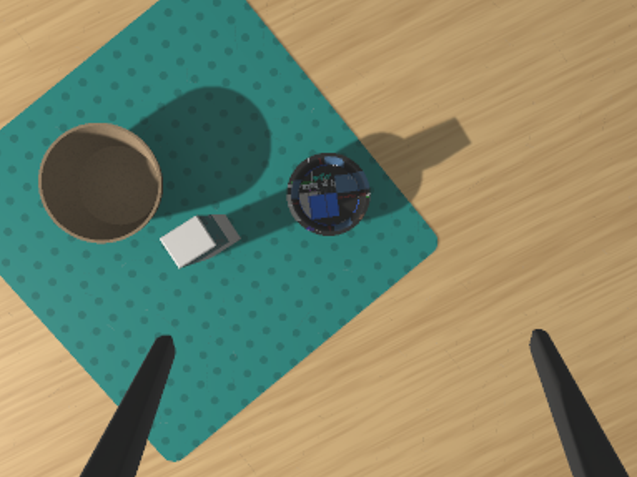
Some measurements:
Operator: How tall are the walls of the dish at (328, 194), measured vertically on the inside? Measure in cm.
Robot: 1.5
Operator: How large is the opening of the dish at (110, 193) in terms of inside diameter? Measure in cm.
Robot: 7.8
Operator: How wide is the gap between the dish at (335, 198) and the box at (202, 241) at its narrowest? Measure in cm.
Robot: 4.4
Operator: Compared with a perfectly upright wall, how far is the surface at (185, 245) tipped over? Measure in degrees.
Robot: 90
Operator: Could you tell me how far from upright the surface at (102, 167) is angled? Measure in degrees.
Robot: 90
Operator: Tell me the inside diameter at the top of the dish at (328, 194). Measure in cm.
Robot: 5.5
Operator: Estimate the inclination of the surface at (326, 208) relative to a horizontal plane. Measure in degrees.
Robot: 0
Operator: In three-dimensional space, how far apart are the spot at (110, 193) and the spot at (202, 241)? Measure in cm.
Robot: 12.1
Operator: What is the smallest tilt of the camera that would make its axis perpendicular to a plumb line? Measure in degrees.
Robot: 86
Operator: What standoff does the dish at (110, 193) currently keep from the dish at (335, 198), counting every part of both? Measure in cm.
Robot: 8.5
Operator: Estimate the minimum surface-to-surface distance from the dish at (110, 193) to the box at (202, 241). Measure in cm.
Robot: 2.3
